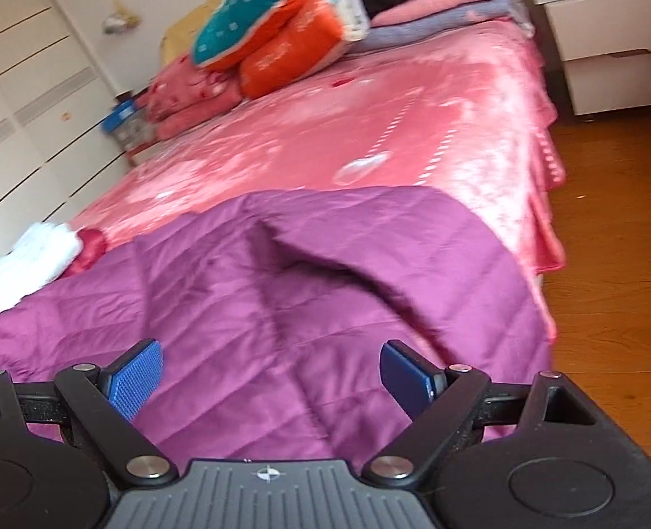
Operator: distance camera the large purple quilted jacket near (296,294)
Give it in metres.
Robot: 0.362
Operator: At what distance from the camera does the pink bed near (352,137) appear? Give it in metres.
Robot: 0.716
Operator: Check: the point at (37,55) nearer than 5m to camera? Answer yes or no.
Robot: Yes.
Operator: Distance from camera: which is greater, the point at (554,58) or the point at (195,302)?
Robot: point at (554,58)
